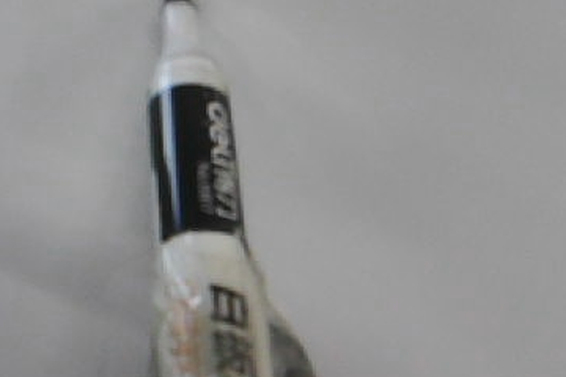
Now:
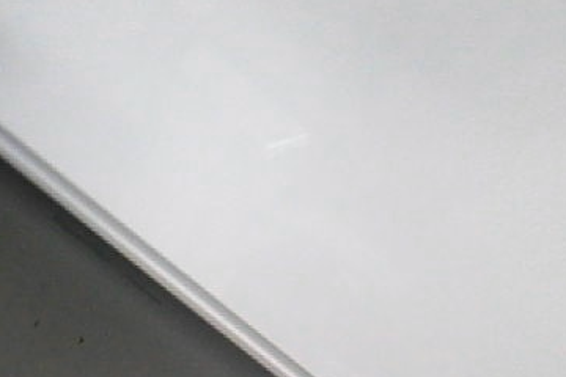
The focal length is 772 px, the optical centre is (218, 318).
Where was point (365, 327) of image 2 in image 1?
out of view
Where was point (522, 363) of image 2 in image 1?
out of view
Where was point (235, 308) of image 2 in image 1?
out of view
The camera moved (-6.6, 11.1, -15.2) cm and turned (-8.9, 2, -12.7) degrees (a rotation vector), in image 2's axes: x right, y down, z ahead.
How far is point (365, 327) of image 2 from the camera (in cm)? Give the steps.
Match in image 1: out of view, so can't triangulate
Estimated depth ≈ 43.4 cm
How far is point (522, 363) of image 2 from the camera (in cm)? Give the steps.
Match in image 1: out of view, so can't triangulate
Estimated depth ≈ 40.7 cm
